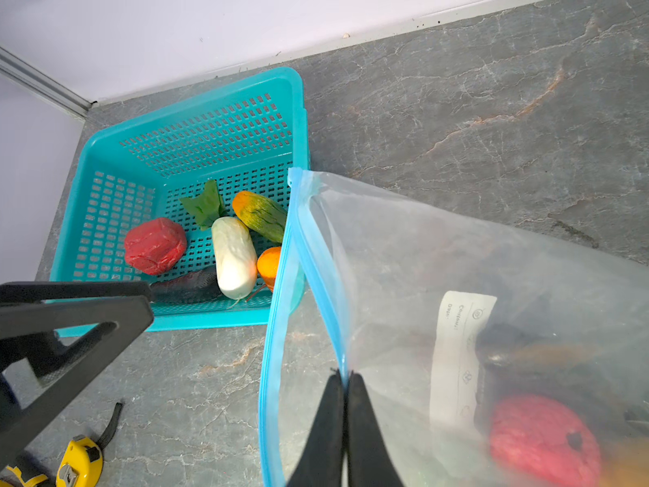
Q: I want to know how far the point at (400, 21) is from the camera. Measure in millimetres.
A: Approximately 402 mm
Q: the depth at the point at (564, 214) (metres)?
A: Approximately 0.265 m
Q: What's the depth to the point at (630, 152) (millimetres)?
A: Approximately 254 mm
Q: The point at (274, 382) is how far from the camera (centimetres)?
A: Approximately 13.8 cm
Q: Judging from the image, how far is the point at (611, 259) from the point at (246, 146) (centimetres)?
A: Approximately 44.4 cm
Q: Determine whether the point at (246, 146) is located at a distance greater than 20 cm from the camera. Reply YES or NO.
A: YES
